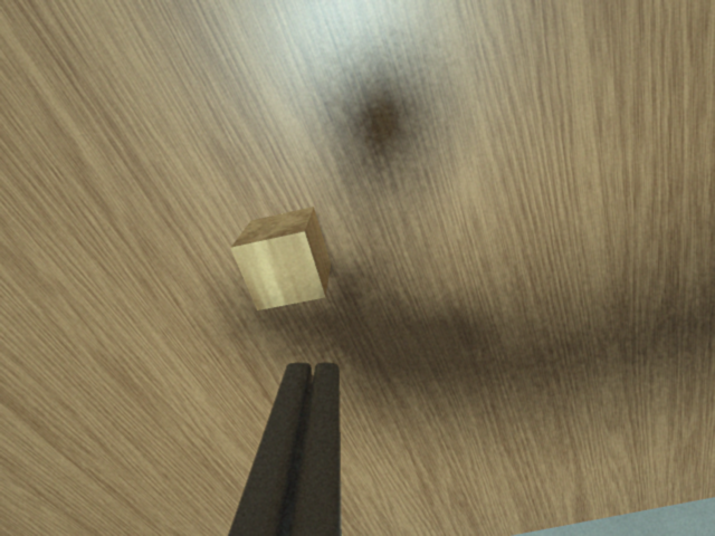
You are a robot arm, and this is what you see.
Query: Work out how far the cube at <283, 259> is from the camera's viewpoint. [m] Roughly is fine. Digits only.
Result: 0.13
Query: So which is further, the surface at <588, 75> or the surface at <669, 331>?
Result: surface at <669, 331>
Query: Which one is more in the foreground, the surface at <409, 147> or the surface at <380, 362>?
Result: surface at <409, 147>
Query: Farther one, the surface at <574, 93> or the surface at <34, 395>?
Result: surface at <34, 395>
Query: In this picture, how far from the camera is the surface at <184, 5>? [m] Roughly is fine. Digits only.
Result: 0.12
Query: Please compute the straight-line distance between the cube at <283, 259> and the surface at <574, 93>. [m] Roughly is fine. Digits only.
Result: 0.12
